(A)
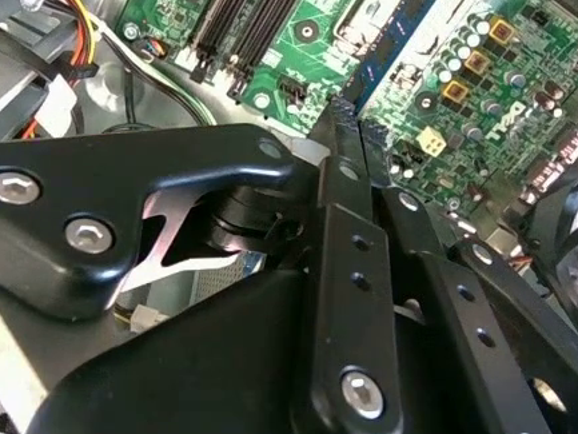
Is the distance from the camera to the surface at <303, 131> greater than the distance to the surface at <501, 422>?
yes
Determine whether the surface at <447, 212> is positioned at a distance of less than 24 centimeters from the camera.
no
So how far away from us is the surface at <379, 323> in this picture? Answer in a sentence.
The distance between the lens and the surface at <379, 323> is 7.7 centimeters.
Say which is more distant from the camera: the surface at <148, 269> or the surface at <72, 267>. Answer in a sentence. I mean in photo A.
In terms of distance to the camera, between the surface at <148, 269> and the surface at <72, 267> the larger belongs to the surface at <148, 269>.
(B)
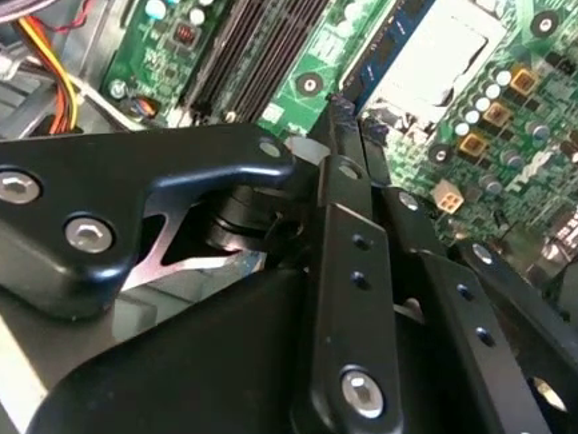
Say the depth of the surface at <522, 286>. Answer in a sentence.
Seen from the camera, the surface at <522, 286> lies at a depth of 11.4 centimeters.
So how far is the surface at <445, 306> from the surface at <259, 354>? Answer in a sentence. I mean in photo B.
A straight line from the surface at <445, 306> to the surface at <259, 354> would be 3.3 centimeters long.
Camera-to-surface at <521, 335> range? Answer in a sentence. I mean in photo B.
The surface at <521, 335> has a depth from the camera of 10.4 centimeters.
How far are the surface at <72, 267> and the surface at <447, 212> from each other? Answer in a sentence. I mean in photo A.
The 3D distance between the surface at <72, 267> and the surface at <447, 212> comes to 28.1 centimeters.
